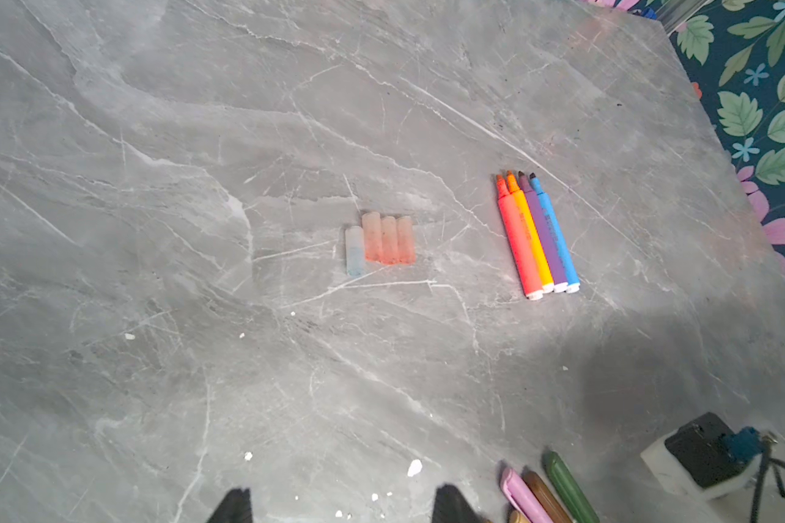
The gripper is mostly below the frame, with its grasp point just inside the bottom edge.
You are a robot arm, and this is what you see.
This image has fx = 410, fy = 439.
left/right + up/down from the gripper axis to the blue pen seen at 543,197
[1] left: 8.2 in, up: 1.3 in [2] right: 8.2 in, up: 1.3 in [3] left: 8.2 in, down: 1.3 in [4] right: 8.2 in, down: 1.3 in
[4]
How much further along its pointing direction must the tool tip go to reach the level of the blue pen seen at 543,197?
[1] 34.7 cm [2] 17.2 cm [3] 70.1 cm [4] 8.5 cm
[1]
